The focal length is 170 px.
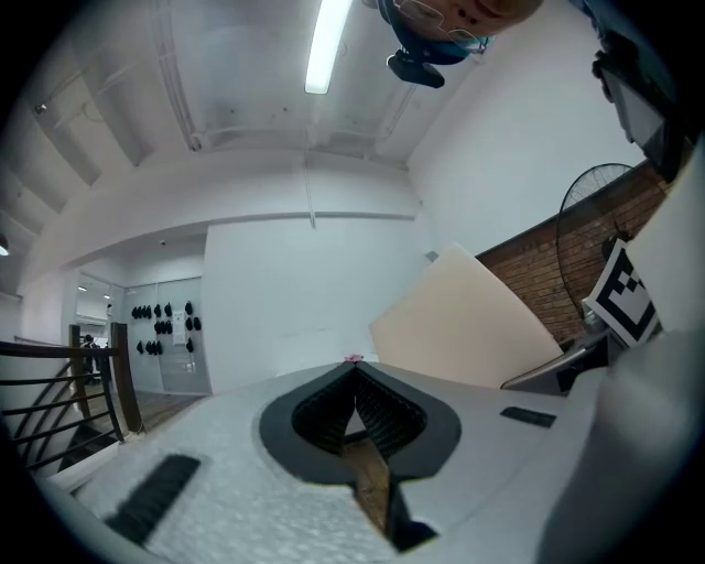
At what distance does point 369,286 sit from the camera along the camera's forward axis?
1575 mm

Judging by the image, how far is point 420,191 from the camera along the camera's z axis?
2055 millimetres

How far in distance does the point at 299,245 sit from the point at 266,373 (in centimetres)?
114.6

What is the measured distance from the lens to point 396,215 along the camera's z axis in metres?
1.885

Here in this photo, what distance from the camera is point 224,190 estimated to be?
136.5 cm

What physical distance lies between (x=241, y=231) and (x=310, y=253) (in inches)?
27.53

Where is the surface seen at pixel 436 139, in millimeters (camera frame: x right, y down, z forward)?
(1102, -1864, 1666)

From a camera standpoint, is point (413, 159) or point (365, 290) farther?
point (413, 159)

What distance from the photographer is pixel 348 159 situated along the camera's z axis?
194.1cm

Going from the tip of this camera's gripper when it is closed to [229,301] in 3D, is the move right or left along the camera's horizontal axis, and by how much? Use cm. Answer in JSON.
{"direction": "left", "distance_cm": 103.0}

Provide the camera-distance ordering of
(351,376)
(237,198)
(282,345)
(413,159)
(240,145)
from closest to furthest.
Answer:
(351,376) < (282,345) < (237,198) < (240,145) < (413,159)

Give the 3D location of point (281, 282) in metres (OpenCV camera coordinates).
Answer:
(-0.614, 0.021, 1.356)

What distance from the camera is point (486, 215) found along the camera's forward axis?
130.3cm

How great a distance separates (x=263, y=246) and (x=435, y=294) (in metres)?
1.529

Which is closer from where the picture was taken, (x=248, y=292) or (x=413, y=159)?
(x=248, y=292)

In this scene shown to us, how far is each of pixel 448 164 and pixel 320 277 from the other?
198.8 centimetres

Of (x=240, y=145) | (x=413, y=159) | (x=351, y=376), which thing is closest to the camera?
(x=351, y=376)

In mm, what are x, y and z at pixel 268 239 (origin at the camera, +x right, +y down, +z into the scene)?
(-789, -377, 1423)

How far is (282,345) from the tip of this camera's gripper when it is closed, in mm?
1333

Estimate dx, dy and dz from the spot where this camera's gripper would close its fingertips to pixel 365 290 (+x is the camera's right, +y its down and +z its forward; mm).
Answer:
(104, 42, 1441)

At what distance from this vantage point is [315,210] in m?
1.582

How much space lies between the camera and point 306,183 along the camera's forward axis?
165.4 centimetres

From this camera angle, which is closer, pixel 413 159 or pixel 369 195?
pixel 369 195

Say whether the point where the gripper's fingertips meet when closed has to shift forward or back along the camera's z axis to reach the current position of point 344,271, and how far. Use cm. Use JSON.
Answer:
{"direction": "forward", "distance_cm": 143.7}

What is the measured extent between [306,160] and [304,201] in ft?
2.272

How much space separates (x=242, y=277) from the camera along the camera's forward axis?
1.270 meters

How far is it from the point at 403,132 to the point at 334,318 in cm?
257.7
